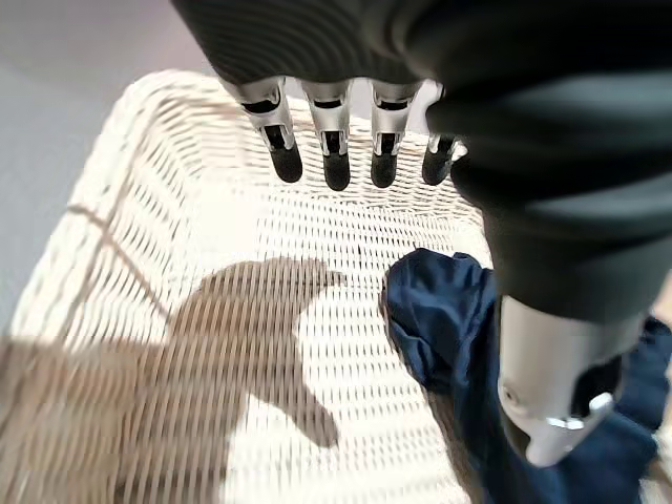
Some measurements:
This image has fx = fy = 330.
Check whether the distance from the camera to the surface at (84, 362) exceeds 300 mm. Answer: no
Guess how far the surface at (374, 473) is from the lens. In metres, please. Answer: approximately 0.211 m
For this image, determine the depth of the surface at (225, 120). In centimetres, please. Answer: approximately 24.8 cm
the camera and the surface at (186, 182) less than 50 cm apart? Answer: yes
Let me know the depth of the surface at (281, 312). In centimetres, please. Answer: approximately 24.4 cm
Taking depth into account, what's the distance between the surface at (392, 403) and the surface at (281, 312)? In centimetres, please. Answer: approximately 10.3 cm
